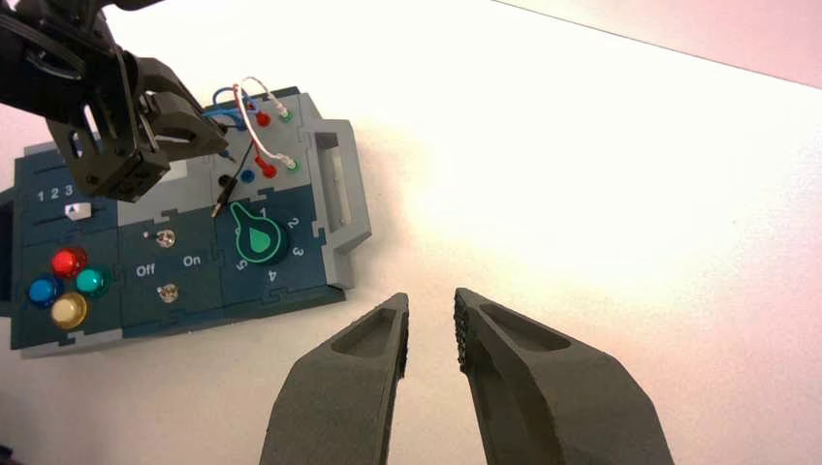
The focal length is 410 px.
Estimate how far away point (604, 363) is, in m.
0.08
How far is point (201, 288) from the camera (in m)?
0.39
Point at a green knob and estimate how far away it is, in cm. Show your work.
Location: (92, 283)
Endpoints: (76, 282), (107, 282)
Size in pixels = 107 - 76 = 31 px
True size: about 2.8 cm
Depth = focal length * true size / size in pixels = 410 * 2.8 / 31 = 37.0 cm
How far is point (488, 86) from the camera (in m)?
0.50
